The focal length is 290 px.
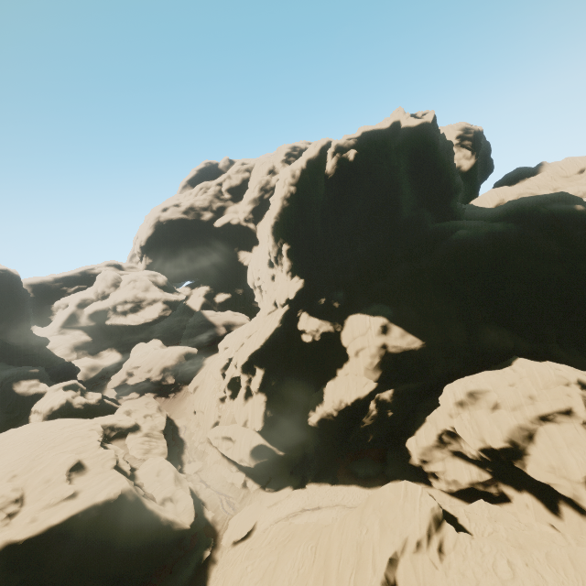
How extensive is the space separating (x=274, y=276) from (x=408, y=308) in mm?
23167

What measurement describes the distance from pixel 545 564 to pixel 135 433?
4832cm

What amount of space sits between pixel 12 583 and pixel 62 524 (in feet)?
13.4

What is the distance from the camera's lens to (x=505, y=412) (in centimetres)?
2623

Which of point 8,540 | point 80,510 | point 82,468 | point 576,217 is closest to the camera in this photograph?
point 8,540

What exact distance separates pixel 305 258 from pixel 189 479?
35619 millimetres

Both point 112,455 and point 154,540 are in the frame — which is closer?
point 154,540

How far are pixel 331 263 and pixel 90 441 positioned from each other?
39.9 metres

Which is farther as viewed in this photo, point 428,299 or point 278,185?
point 278,185

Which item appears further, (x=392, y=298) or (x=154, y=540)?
(x=392, y=298)

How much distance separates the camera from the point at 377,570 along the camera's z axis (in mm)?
14016

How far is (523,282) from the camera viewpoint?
123 feet

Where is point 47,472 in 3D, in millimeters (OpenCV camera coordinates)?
(-25329, 18537, 30188)

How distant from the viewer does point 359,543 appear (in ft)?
52.4

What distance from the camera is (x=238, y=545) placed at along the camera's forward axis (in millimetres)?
31609

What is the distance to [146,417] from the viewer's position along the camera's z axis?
49.3m

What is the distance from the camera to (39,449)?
33625mm

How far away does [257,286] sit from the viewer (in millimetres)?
65625

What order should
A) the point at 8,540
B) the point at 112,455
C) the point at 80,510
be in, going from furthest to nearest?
1. the point at 112,455
2. the point at 80,510
3. the point at 8,540

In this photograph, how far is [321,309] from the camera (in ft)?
137

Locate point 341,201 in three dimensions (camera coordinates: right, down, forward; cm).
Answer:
(663, -1233, 3966)

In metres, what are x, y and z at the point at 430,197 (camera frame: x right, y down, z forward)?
(22.75, -15.80, 48.38)

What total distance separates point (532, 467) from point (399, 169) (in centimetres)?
3840
